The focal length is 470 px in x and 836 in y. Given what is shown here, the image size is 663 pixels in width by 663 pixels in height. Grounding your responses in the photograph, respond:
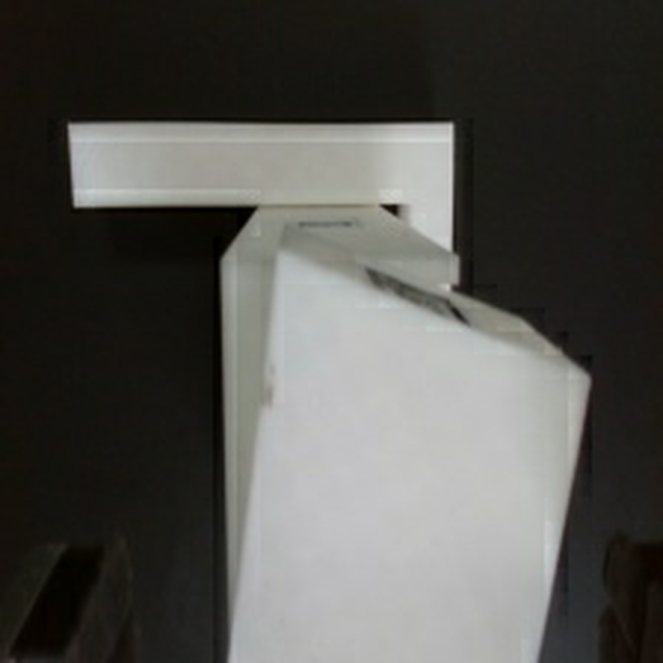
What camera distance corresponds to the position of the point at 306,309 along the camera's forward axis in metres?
0.078

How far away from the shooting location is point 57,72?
22.7 cm

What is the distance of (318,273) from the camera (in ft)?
0.254

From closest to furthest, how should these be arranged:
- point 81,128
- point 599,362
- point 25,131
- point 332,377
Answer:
point 332,377
point 81,128
point 25,131
point 599,362

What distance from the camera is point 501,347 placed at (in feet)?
0.262

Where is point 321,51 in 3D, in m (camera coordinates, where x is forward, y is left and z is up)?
(0.233, 0.008, 0.077)

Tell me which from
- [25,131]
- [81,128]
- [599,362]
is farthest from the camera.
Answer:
[599,362]

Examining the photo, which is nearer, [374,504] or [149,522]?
[374,504]

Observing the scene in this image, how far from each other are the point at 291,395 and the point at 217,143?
0.144 m

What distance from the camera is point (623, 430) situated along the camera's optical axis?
26.7 cm

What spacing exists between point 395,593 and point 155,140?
0.167 m

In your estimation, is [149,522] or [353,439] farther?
[149,522]

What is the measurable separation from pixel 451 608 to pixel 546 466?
0.87 inches

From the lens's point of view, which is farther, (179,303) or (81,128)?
(179,303)

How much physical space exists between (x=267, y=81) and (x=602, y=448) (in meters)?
0.218

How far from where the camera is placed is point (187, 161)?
20.7 centimetres

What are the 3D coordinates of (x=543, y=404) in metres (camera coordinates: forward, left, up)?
(0.081, -0.036, -0.008)

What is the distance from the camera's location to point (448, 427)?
81 millimetres

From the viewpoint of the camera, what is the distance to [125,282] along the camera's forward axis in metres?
0.240

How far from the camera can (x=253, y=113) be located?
235mm

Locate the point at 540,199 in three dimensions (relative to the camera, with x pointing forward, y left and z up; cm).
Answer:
(24.9, -10.8, 3.8)

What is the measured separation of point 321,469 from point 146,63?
0.633ft

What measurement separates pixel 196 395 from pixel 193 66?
0.310 feet
